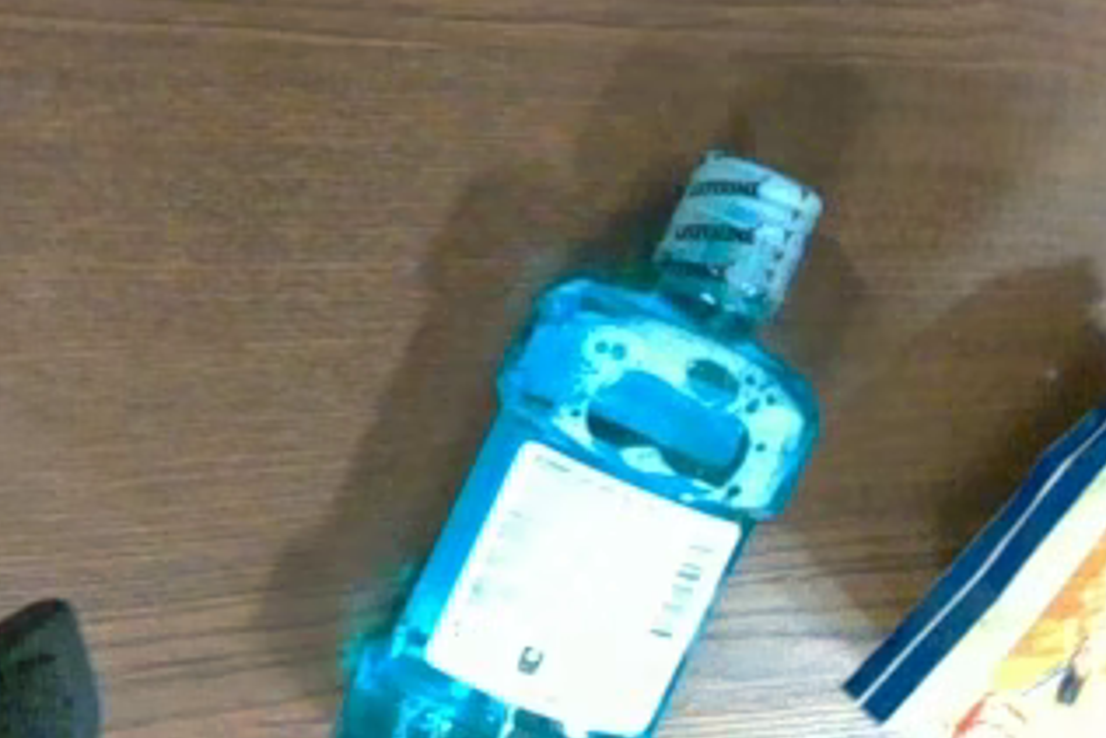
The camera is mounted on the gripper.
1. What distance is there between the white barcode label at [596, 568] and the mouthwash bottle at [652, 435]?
roughly 0.033 metres
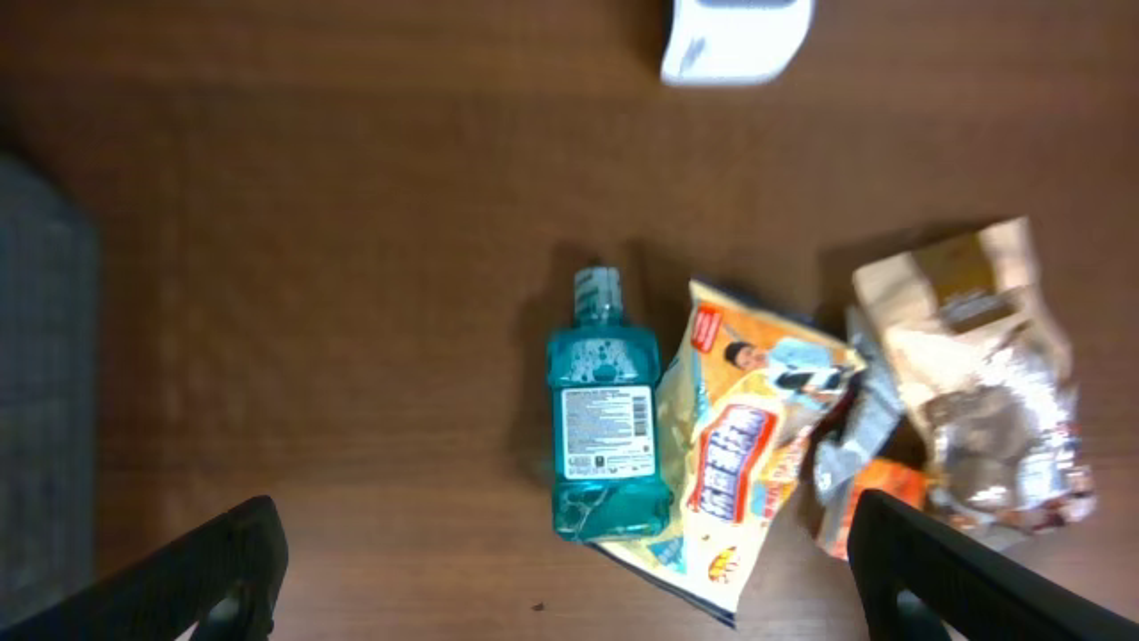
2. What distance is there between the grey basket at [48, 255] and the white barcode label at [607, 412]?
roughly 0.327 metres
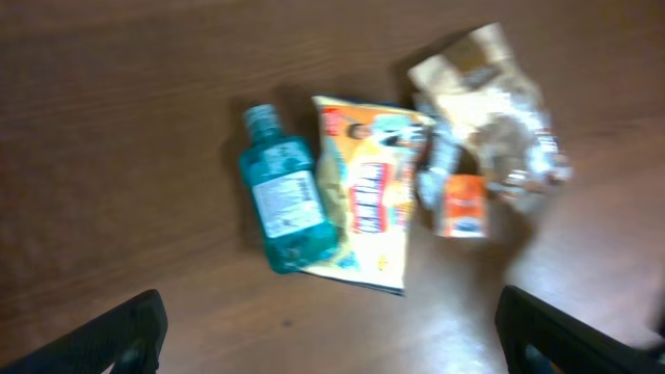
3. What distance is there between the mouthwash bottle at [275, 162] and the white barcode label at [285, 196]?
roughly 0.036 metres
